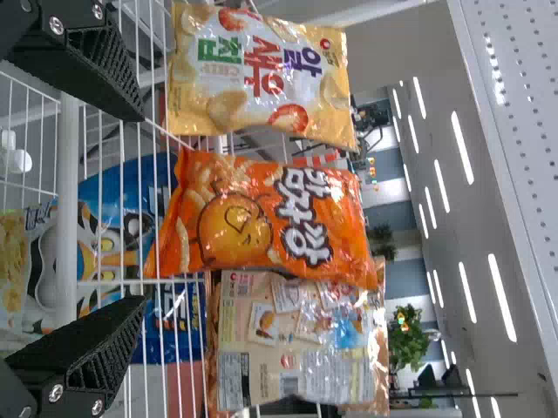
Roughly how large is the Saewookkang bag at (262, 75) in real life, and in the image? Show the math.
Physical size ~ 22.3 cm
Edge pixels: (170, 68), (348, 83)
Size in the image = sqrt((348 - 170)**2 + (83 - 68)**2) = 179 px
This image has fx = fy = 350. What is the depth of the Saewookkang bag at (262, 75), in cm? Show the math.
Distance = focal length * physical size / size in the image = 350 * 22.3 / 179 = 43.6 cm
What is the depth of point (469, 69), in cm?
40.6
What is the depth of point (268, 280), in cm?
36.4
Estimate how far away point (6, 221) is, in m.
0.432
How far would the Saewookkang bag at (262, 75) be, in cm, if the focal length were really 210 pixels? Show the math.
Distance = focal length * physical size / size in the image = 210 * 22.3 / 179 = 26.2 cm
